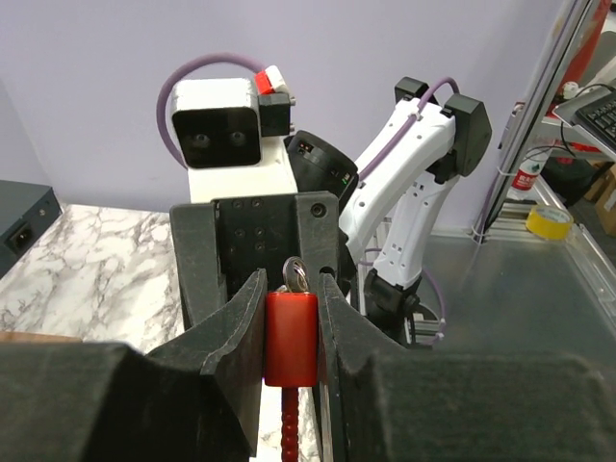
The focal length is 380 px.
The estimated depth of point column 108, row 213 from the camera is 89.9 centimeters.
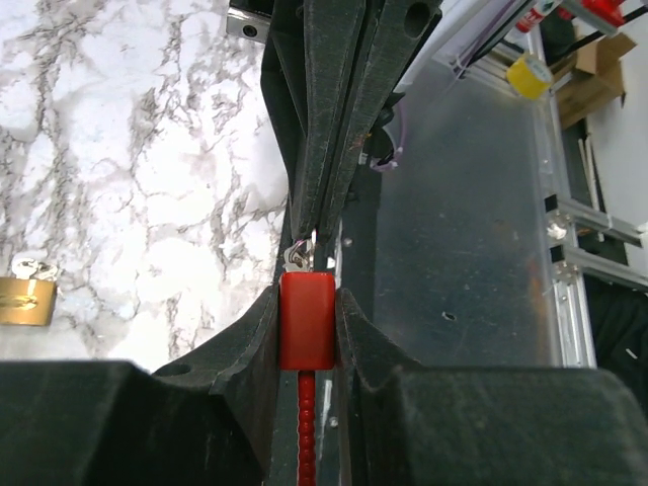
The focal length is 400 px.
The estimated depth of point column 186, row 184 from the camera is 50.4 centimeters.
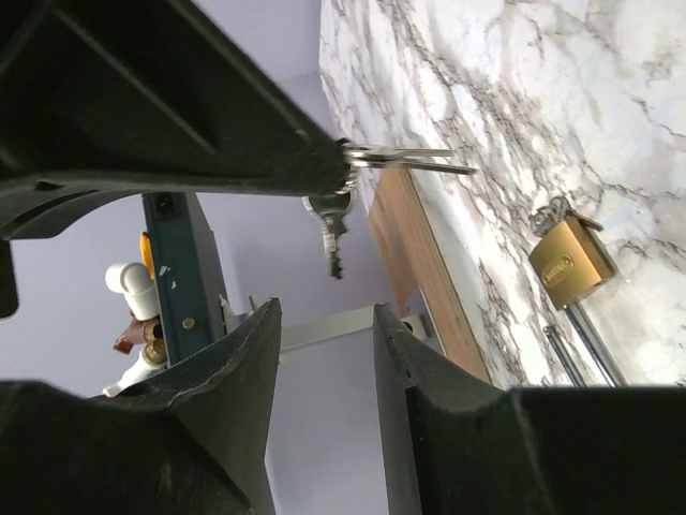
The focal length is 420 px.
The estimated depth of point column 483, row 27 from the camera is 31.8 centimeters.
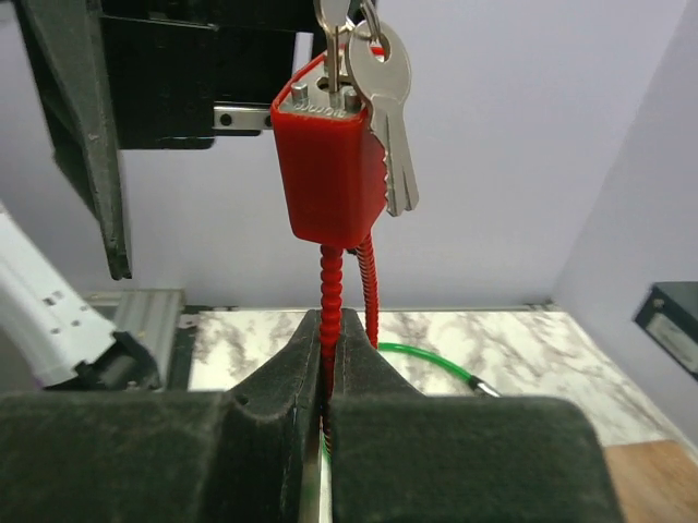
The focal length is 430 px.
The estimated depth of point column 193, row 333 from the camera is 66.1 centimeters.
